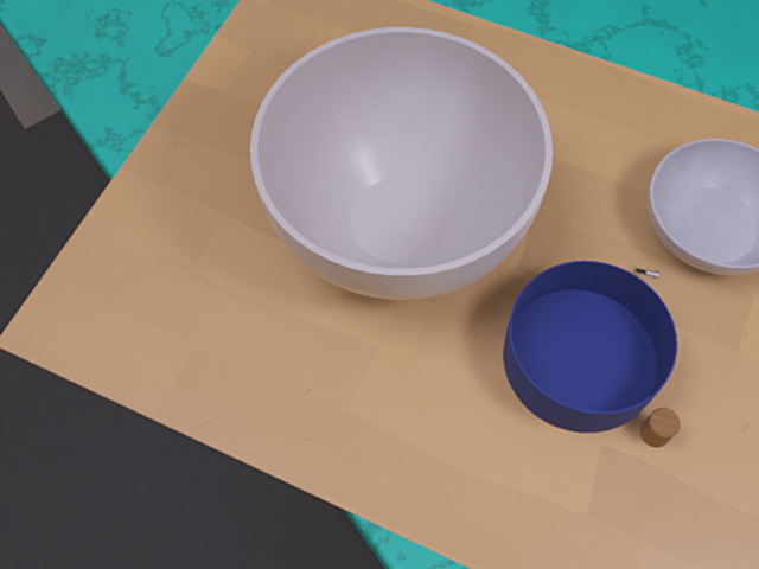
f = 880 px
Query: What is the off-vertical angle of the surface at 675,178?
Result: 44°
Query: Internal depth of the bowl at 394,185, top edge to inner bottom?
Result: 10 cm
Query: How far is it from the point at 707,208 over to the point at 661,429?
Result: 20 cm
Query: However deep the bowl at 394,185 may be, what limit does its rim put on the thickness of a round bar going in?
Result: 19 cm
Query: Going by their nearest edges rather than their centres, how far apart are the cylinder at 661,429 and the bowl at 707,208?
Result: 11 cm
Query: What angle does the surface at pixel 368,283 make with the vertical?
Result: 4°
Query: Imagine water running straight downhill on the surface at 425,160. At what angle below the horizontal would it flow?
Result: 34°
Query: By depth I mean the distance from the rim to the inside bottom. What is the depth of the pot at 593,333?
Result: 4 cm
